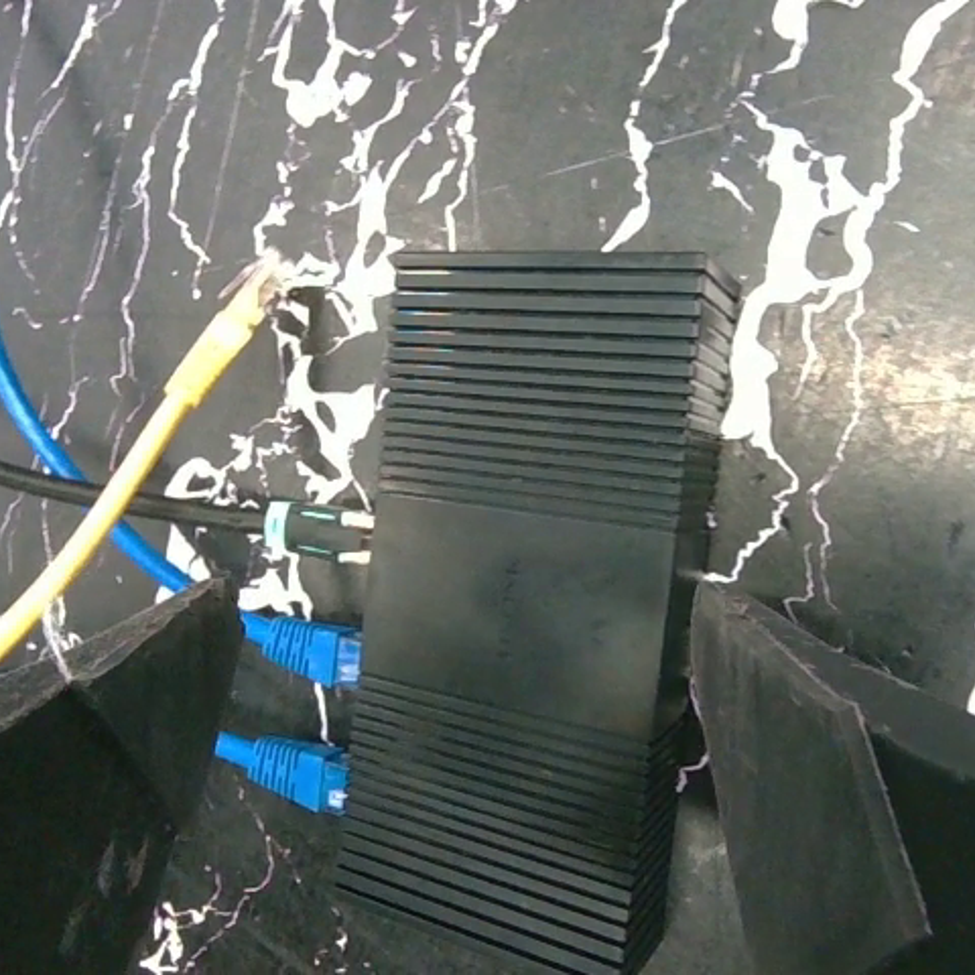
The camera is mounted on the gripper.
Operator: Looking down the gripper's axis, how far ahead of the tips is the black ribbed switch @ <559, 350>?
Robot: Approx. 46mm
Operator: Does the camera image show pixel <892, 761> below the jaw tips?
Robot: Yes
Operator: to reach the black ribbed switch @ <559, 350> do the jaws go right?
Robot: Yes
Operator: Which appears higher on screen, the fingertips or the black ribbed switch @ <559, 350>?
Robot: The black ribbed switch @ <559, 350>
